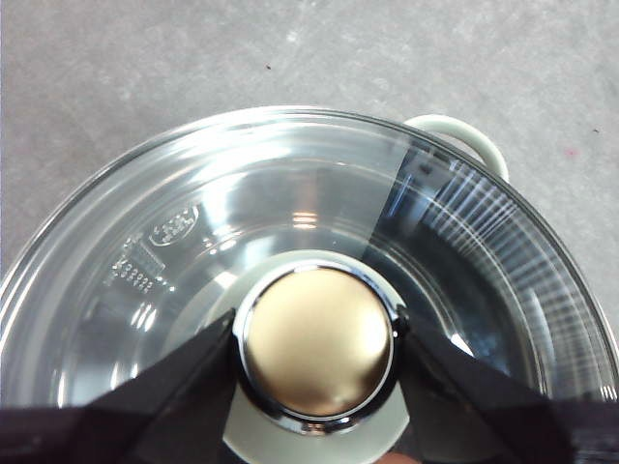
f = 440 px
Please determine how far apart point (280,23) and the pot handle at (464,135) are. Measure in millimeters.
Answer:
247 mm.
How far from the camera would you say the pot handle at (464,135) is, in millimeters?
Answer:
243 mm.
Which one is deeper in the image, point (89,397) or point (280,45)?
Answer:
Point (280,45).
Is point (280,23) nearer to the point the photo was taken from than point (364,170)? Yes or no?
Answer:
No.
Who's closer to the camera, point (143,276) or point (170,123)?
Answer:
Point (143,276).
